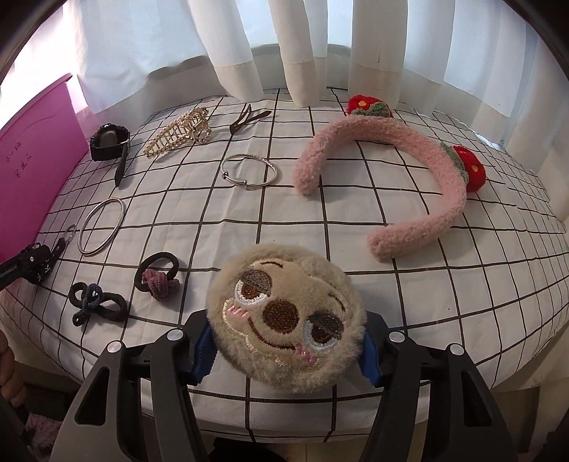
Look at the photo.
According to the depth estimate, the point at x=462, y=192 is 135 millimetres from the camera.
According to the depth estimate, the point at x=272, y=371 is 73 millimetres from the camera.
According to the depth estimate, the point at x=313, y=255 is 100 millimetres from the camera.
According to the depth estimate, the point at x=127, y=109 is 254 millimetres from the camera.
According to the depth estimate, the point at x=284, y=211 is 162 millimetres from the camera.
